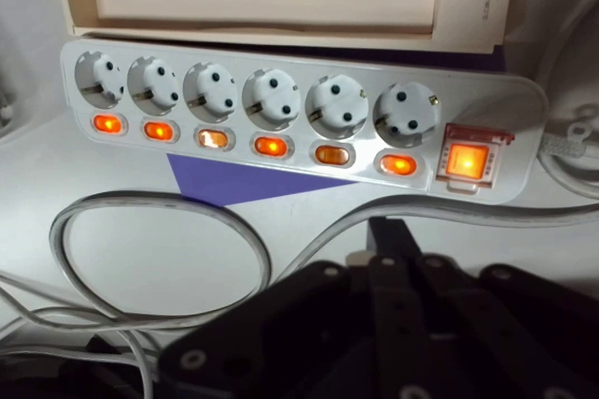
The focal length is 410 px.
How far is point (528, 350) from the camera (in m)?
0.083
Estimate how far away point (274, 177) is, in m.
0.318
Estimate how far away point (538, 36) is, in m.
0.243
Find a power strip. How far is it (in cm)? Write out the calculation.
Position in the image: (425, 130)
Opposite edges: (68, 102), (539, 142)
Apparent span = √((539 − 68)² + (142 − 102)²) = 473 px
True span ≈ 31.1 cm
Distance = focal length × true span / apparent span = 410 × 31.1 / 473 = 27.0 cm
